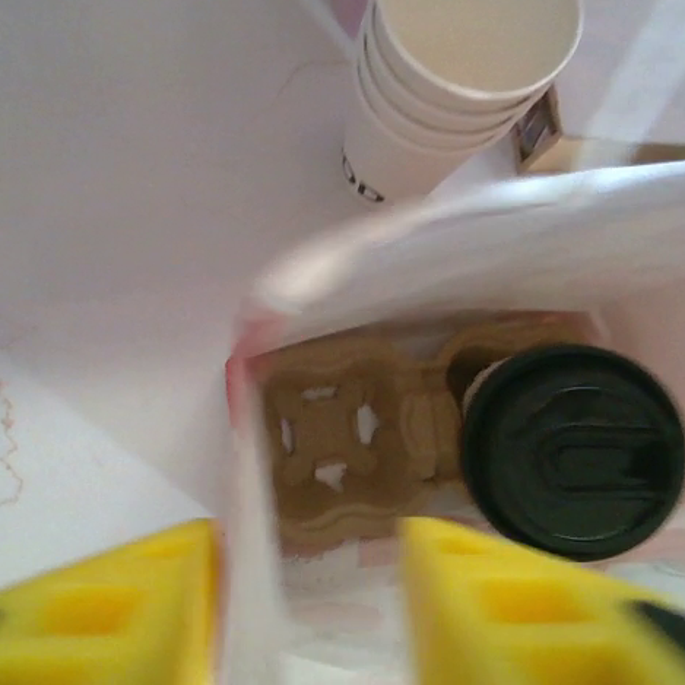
Q1. Guess how far the white cup at [471, 46] is from the lens.
(1) 4.7 inches
(2) 9.0 inches
(3) 33.2 inches
(4) 17.3 inches
A1. 2

Q2. Guess how far the brown cup carrier is from the lens.
(1) 22.2 inches
(2) 13.3 inches
(3) 8.0 inches
A2. 2

Q3. How far should the fingers shift up or down, in the wrist frame, to be in line with the white cup at [471, 46]?
(1) 3.0 inches up
(2) 3.0 inches down
A3. 1

Q4. Sideways move to line up with the brown cup carrier, please.
(1) 1.0 inches left
(2) 1.0 inches right
A4. 2

Q5. can u tell if the white cup at [471, 46] is left or right of gripper
(1) left
(2) right
A5. 2

